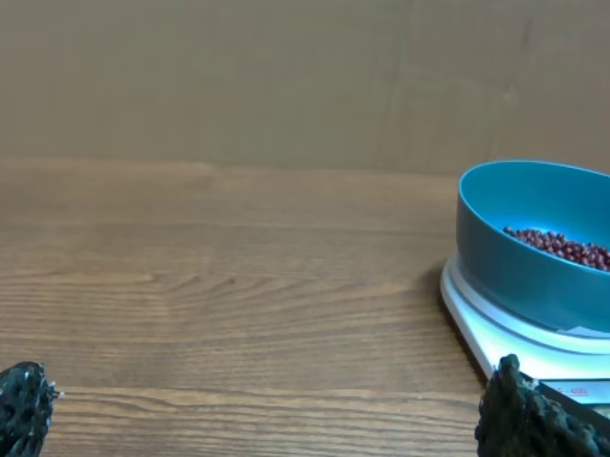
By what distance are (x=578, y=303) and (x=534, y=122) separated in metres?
0.399

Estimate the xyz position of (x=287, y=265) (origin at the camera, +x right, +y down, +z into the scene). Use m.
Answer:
(-0.017, 0.034, 0.421)

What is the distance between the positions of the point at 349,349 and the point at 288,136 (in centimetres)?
33.9

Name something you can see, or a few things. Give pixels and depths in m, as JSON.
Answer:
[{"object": "bowl", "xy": [555, 274], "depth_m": 0.280}]

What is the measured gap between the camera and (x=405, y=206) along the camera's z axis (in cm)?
54.5

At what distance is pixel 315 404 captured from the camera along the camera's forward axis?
0.294 m

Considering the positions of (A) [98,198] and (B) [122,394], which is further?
(A) [98,198]

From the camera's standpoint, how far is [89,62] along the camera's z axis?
53.4 cm

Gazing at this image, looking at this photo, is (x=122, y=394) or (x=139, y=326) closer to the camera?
(x=122, y=394)

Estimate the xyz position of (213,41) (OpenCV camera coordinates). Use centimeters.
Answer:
(-10.8, -22.1, 53.5)

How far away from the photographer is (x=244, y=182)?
0.565 meters

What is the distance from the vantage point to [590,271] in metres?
0.268

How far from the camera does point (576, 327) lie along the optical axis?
11.97 inches

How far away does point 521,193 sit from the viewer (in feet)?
1.348

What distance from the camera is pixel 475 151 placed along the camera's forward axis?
0.631 metres

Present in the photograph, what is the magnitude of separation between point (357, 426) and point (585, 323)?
6.17 inches

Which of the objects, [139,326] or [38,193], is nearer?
[139,326]

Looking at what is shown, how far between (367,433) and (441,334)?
4.44 inches
